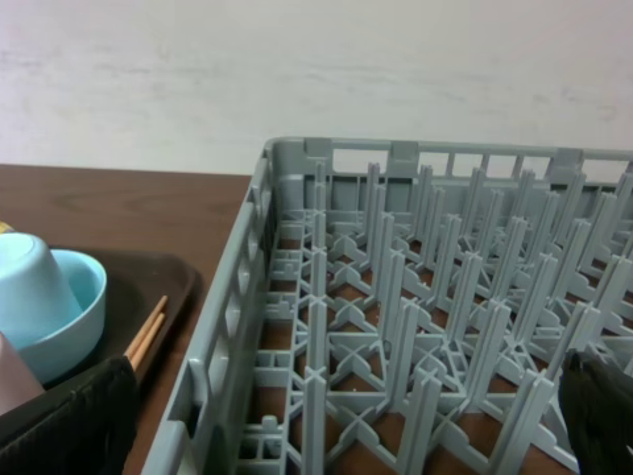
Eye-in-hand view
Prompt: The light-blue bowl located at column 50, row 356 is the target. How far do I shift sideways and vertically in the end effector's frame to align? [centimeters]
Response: left by 19 centimeters and down by 11 centimeters

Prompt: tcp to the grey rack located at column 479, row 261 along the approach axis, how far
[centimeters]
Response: 19 centimeters

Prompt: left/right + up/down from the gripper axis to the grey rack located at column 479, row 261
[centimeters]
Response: right by 10 centimeters and down by 7 centimeters

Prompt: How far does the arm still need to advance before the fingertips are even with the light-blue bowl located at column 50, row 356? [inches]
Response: 6 inches

